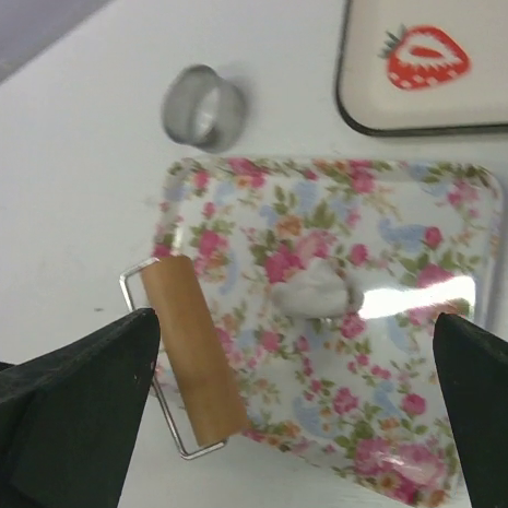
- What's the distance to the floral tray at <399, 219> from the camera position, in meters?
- Approximately 0.330 m
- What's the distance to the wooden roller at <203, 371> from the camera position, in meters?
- Approximately 0.265 m
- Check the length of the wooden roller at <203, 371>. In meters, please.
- Approximately 0.108 m
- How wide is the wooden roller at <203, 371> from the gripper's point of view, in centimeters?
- Approximately 2.9 cm
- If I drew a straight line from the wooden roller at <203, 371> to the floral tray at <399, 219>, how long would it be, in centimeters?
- Approximately 16.6 cm
